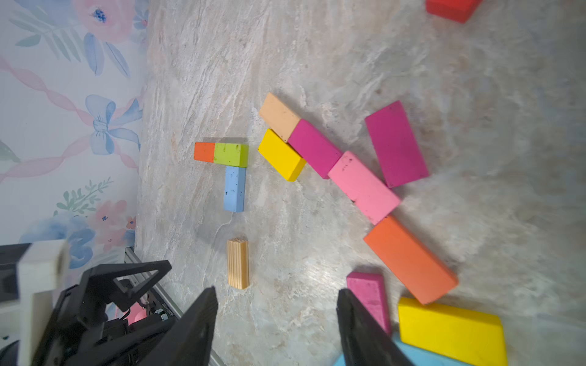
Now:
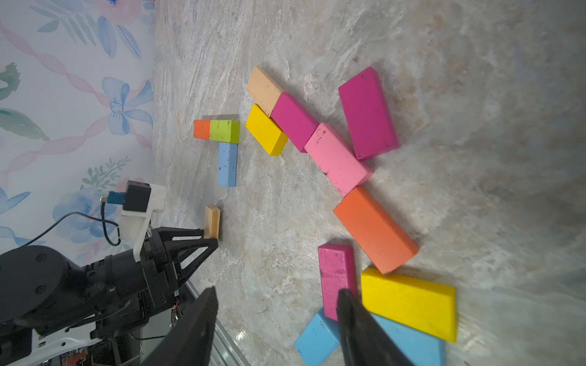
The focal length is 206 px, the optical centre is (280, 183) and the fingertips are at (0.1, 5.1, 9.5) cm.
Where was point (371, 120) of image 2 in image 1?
[403, 150]
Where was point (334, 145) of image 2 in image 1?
[363, 173]
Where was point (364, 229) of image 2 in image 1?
[400, 258]
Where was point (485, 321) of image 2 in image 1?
[532, 348]
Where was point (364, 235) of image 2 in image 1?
[400, 263]
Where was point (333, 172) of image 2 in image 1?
[363, 200]
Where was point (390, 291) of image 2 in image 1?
[432, 322]
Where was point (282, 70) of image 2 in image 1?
[297, 97]
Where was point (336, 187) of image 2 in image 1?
[365, 214]
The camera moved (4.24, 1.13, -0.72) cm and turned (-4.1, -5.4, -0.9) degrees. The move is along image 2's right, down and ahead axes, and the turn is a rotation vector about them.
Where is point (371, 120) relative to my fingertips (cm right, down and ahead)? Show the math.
Same point in image 1: (403, 150)
Lens distortion: small
Without the rotation = (403, 150) rotated by (4.1, 5.4, 0.9) degrees = (434, 134)
Parallax in x = 434 - 371 = 63 px
Pixels from centre = 434 - 280 = 154 px
Depth = (focal length * move right - pixels from centre * move ahead) / parallax = (206 * 4.24 - 154 * (-0.72)) / 63 = (873.44 - (-110.88)) / 63 = 984.32 / 63 = 15.6 cm
Right of the camera: about 7.0 cm
Down from the camera: about -4.5 cm
From the fingertips = (right, down, depth) - fingertips = (7.0, -4.5, 15.6) - (0.1, 5.1, 9.5) = (6.9, -9.6, 6.1) cm
Would the fingertips close on that exact spot? no
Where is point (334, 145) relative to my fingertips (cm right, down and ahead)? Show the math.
Same point in image 1: (363, 173)
Lens distortion: small
Without the rotation = (363, 173) rotated by (4.1, 5.4, 0.9) degrees = (387, 159)
Parallax in x = 387 - 334 = 53 px
Pixels from centre = 387 - 280 = 107 px
Depth = (focal length * move right - pixels from centre * move ahead) / parallax = (206 * 4.24 - 107 * (-0.72)) / 53 = (873.44 - (-77.04)) / 53 = 950.48 / 53 = 17.9 cm
Right of the camera: about 4.8 cm
Down from the camera: about -3.0 cm
From the fingertips = (right, down, depth) - fingertips = (4.8, -3.0, 17.9) - (0.1, 5.1, 9.5) = (4.7, -8.1, 8.4) cm
Would the fingertips close on that exact spot? no
